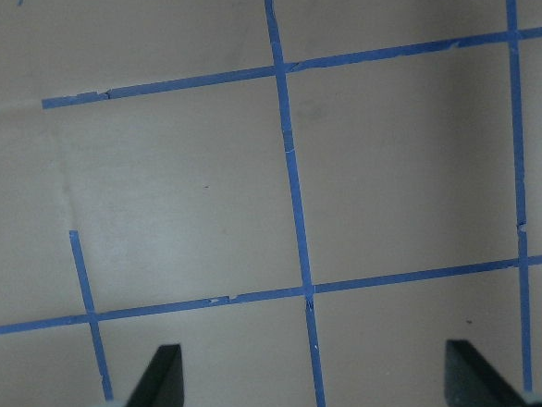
(1) Estimate the distance from the camera to the spot at 142,271.
1. 6.0 in 2. 13.0 in 3. 8.8 in 4. 19.0 in
Solution: 4. 19.0 in
(2) Camera distance of the spot at 174,298?
1. 19.2 in 2. 2.8 in 3. 5.3 in 4. 10.1 in
Solution: 1. 19.2 in
(3) When you look at this photo, can you tell me which of the two, the spot at 491,81 or the spot at 210,397, is positioned farther away from the camera that took it?
1. the spot at 491,81 2. the spot at 210,397
Solution: 2. the spot at 210,397
(4) I'd like the distance from the camera to the spot at 463,160.
1. 17.8 in 2. 36.5 in 3. 74.9 in
Solution: 1. 17.8 in
(5) How far off is the spot at 447,24 from whoever took this picture?
1. 8.1 in 2. 16.8 in 3. 3.9 in
Solution: 2. 16.8 in
(6) At what distance from the camera does the spot at 424,345 appear?
1. 19.4 in 2. 36.1 in
Solution: 1. 19.4 in
